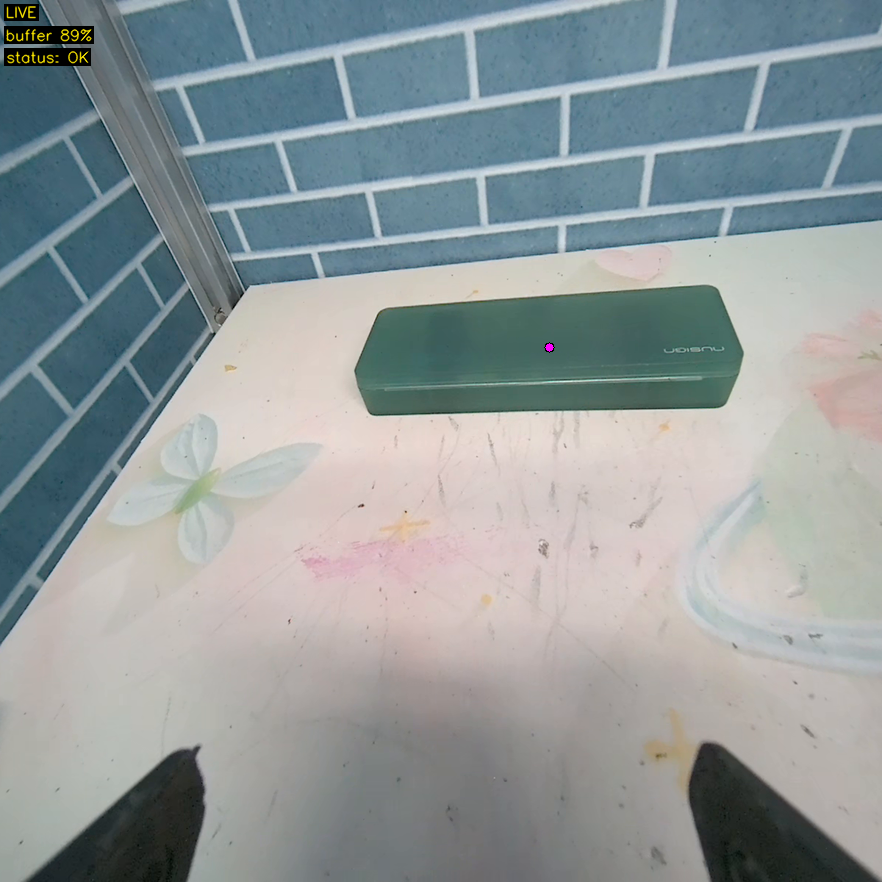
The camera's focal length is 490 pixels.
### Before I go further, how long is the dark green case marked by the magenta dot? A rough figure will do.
Approximately 201 millimetres

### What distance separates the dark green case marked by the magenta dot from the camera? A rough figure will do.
Approximately 266 millimetres

